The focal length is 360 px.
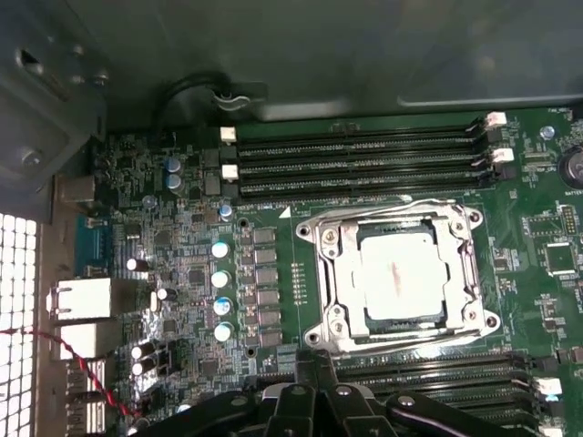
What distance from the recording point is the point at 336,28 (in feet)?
0.455

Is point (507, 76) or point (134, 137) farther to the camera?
point (134, 137)

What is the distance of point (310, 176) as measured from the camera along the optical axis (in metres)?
0.196

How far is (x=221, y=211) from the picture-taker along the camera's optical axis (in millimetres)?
187

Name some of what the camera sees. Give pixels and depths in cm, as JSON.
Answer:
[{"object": "cpu cover", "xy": [332, 274], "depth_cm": 18.6}]

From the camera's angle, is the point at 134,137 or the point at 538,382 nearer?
the point at 538,382

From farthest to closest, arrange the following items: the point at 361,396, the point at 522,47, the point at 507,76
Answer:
1. the point at 507,76
2. the point at 522,47
3. the point at 361,396

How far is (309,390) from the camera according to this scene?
0.110 metres

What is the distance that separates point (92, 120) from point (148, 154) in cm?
4.8

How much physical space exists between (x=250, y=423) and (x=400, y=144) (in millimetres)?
160

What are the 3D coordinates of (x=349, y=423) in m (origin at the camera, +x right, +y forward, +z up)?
(0.014, 0.088, -0.049)

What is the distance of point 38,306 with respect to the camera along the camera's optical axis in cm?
15.0

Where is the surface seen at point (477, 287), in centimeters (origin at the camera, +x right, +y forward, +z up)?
(9.7, 18.7, -3.4)

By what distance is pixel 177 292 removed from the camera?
187 millimetres

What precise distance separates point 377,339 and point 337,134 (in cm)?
11.1

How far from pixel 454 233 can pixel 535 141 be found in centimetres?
7.9

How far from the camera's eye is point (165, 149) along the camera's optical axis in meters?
0.200

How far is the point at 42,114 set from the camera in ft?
0.401
